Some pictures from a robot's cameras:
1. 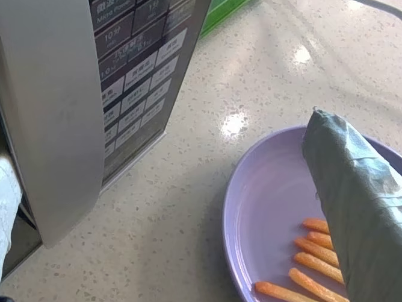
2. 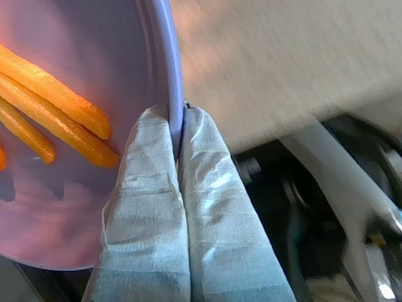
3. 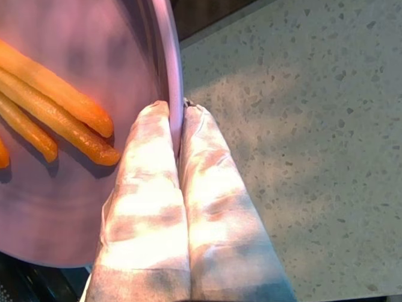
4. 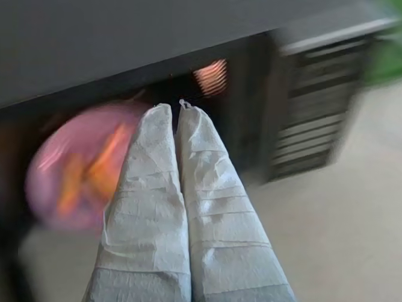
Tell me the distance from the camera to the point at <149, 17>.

About 38.1 cm

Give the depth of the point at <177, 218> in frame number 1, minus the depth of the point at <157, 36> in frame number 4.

-6.5 cm

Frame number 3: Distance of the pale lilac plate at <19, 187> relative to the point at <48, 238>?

About 3.6 cm

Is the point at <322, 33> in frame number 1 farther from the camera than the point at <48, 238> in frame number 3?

Yes

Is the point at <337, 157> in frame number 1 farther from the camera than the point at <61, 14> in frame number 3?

No

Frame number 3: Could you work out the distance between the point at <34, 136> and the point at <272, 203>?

About 15.4 cm

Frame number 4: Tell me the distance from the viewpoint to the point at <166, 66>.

About 35.2 cm

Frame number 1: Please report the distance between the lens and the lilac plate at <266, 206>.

About 32.5 cm

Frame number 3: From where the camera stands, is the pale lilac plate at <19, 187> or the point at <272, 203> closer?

The pale lilac plate at <19, 187>

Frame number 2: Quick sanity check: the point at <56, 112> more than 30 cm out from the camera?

No

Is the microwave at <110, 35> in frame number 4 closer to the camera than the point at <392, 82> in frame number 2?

No

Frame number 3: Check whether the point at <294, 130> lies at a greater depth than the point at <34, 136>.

Yes

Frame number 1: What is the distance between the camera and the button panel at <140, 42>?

About 15.6 cm

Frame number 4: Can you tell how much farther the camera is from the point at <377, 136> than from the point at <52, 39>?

About 24.6 cm

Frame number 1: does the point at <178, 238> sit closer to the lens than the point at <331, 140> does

No

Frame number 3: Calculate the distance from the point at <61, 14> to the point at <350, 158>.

About 17.1 cm

